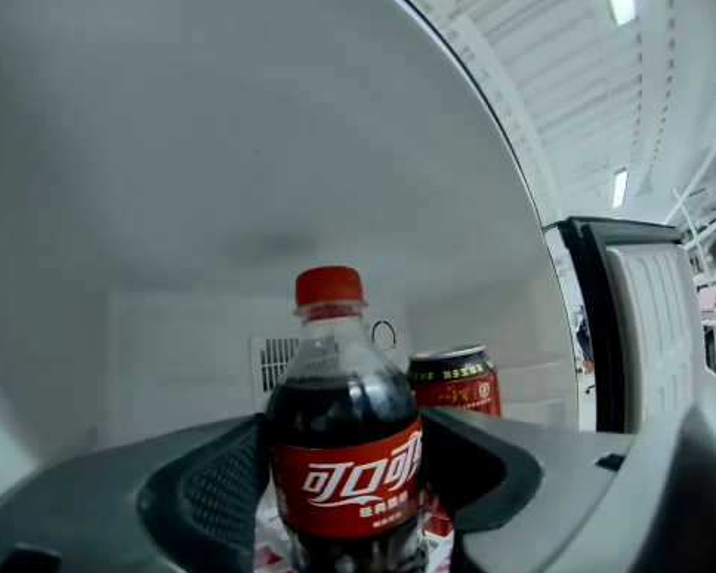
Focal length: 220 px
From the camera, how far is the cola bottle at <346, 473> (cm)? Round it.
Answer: I'd estimate 6 centimetres.
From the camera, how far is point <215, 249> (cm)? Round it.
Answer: I'd estimate 10 centimetres.
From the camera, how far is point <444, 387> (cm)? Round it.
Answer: I'd estimate 12 centimetres.
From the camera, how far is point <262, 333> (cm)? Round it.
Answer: I'd estimate 18 centimetres.
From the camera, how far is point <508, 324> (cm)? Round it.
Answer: I'd estimate 23 centimetres.
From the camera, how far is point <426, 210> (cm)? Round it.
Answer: I'd estimate 11 centimetres.
